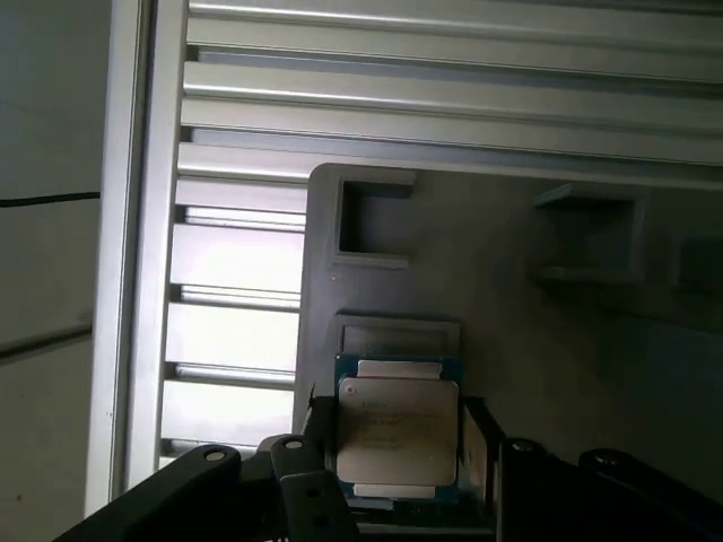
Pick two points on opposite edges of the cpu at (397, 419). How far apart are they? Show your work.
Real span ≈ 5.0 cm
Edges: (396, 499), (399, 358)
Span in pixels = sqrt((399 - 396)^2 + (499 - 358)^2) = 141 px
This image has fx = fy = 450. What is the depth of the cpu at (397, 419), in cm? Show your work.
Depth = focal length * real span / span in pixels = 450 * 5.0 / 141 = 16.0 cm
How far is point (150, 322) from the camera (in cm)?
22.5
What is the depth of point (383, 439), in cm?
15.6
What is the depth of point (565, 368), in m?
0.215
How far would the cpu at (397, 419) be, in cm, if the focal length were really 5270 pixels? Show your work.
Depth = focal length * real span / span in pixels = 5270 * 5.0 / 141 = 186.9 cm
